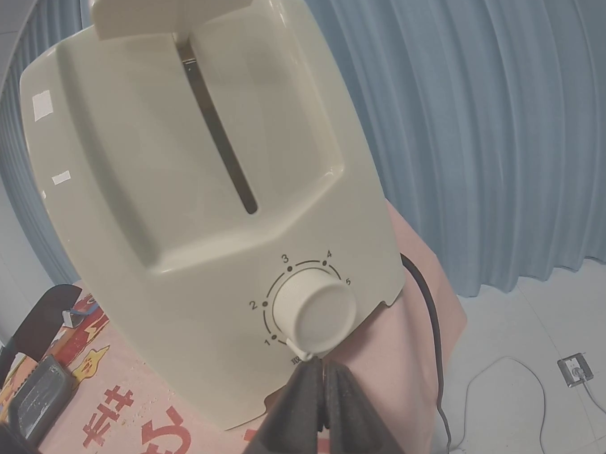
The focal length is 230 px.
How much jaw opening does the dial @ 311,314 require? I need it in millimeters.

The width of the dial @ 311,314 is 27 millimeters.

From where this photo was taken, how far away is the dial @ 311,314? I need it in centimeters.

The dial @ 311,314 has a depth from the camera of 7.5 centimeters.

